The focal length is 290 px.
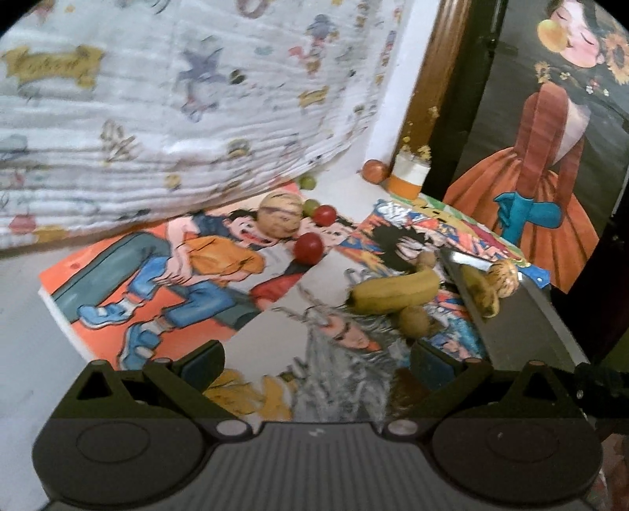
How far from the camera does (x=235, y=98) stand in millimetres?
224

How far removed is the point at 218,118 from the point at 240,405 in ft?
0.742

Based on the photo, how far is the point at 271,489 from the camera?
0.133ft

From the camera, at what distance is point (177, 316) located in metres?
0.180

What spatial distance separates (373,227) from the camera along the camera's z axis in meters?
0.433

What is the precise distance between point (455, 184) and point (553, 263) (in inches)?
17.92

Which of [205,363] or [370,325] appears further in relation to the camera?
[370,325]

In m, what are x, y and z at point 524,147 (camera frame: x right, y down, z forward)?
(0.652, -0.391, 0.686)

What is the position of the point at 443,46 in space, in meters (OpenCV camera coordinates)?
(0.318, -0.569, 0.520)

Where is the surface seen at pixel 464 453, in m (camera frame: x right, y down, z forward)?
(0.030, 0.037, 0.045)

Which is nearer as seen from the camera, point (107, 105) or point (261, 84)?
point (107, 105)

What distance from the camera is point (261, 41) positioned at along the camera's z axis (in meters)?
0.202

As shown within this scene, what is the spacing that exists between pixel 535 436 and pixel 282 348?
158 mm

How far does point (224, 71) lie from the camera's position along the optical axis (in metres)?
0.194

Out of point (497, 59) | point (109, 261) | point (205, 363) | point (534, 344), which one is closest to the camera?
point (205, 363)

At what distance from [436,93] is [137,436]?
2.629 ft

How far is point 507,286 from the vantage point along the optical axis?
1.071 feet

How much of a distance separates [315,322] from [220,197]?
0.170 meters

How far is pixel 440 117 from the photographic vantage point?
691 millimetres

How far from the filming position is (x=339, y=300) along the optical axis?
0.818 ft

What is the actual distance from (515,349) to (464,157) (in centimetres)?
74.7

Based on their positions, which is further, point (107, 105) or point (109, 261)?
point (109, 261)

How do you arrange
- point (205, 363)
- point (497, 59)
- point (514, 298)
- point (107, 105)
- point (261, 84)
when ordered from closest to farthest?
point (205, 363), point (107, 105), point (261, 84), point (514, 298), point (497, 59)
